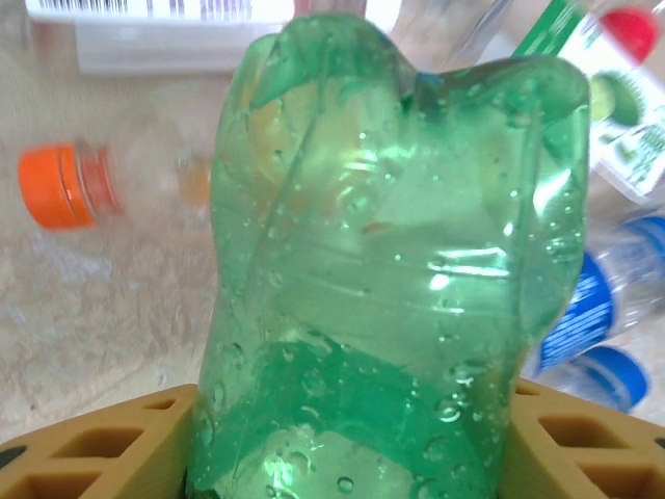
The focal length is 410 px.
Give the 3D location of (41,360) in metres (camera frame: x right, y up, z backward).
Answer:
(-0.119, -0.047, -0.166)

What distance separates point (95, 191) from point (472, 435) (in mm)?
149

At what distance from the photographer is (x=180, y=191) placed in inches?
7.18

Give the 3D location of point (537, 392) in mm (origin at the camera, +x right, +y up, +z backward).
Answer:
(41, -28, -79)

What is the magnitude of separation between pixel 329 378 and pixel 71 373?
15.4 cm

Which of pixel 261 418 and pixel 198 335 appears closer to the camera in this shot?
pixel 261 418

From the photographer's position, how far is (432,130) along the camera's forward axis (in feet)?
0.231

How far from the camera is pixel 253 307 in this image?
0.070 m

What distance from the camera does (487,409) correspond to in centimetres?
6.3

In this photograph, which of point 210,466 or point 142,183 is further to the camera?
point 142,183

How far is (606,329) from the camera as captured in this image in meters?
0.165

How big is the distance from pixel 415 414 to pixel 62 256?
0.168m

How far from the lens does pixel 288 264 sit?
0.068 meters

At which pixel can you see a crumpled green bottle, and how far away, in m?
(384,271), 0.065 m

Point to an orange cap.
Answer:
(61, 185)

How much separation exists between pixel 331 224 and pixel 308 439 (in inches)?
1.34

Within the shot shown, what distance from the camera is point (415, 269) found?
0.065m

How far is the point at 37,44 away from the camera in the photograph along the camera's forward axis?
0.570ft
